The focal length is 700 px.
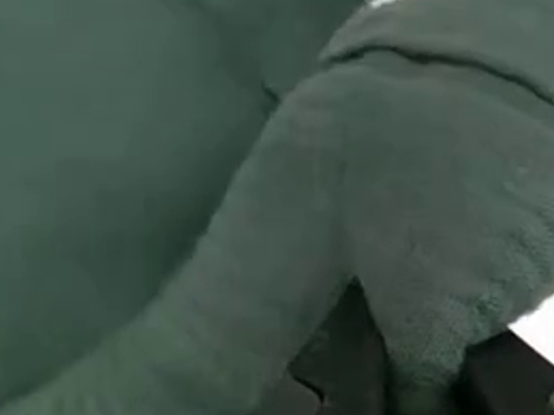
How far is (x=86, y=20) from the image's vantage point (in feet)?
0.659

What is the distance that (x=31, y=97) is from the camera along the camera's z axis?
200 mm

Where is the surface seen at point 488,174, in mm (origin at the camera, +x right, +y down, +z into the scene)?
(31, -5, 99)

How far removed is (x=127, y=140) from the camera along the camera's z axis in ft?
0.664

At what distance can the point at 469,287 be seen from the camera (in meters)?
0.090

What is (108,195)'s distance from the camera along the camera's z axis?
0.200 meters

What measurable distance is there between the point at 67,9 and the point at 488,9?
0.128 metres

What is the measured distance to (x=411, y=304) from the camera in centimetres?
9.2

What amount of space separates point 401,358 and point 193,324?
54mm

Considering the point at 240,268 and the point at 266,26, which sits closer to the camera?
the point at 240,268

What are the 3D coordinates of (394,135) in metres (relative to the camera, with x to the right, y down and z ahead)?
(0.019, -0.011, 0.109)

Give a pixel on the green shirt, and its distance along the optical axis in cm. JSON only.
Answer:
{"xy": [482, 200], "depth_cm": 9.8}

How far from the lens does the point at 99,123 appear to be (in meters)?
0.202

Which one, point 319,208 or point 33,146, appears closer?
point 319,208

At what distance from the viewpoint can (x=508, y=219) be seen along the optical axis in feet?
0.313

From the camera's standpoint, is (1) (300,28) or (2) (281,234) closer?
(2) (281,234)

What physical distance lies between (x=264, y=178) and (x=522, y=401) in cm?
6.8

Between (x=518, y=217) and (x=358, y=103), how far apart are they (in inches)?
1.32
